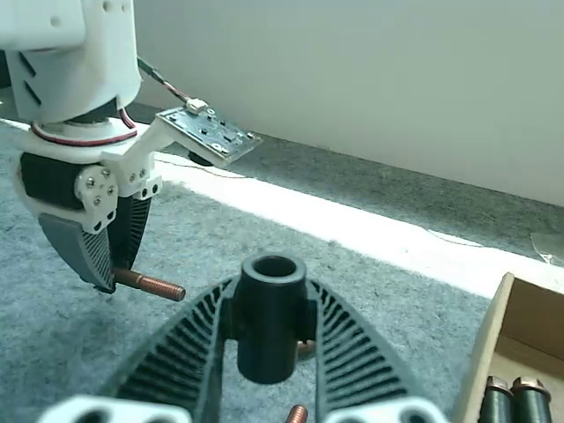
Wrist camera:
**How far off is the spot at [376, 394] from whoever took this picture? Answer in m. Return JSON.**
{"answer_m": 0.079}

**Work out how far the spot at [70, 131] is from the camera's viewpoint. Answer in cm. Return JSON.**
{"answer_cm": 19.2}

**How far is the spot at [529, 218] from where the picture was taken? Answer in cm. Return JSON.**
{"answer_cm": 39.9}

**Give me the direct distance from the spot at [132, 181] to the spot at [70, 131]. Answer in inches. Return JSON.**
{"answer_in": 1.4}

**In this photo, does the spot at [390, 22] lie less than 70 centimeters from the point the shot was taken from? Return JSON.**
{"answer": true}

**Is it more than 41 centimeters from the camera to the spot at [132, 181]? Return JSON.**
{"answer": false}

